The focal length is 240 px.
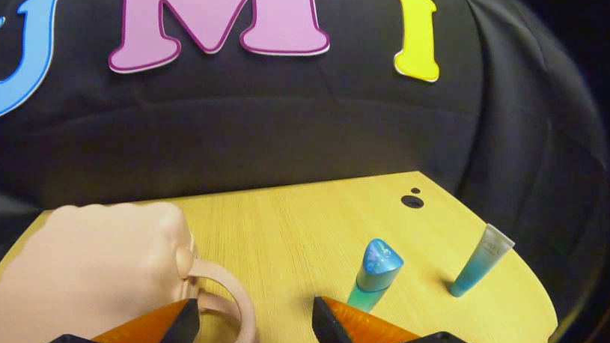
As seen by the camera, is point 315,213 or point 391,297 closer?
point 391,297

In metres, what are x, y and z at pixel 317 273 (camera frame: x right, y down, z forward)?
(0.023, 0.157, 0.302)

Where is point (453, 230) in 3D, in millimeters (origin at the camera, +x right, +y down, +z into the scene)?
(311, 120, 407)

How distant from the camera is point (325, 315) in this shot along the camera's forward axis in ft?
0.380

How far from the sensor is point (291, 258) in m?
0.323

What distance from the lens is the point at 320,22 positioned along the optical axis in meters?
0.351

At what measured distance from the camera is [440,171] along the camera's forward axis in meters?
0.671

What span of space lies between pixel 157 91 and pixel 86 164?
230 millimetres

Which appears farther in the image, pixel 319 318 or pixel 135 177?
pixel 135 177

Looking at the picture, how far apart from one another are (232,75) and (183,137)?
152 mm

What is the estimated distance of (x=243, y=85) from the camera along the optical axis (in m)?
0.371

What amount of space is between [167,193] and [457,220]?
0.618 meters

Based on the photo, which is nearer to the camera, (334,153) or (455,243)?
(455,243)

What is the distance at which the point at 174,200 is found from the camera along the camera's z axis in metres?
0.424

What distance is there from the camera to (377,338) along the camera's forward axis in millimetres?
86

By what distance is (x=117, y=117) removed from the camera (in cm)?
30.9

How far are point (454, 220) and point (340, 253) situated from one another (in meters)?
0.291
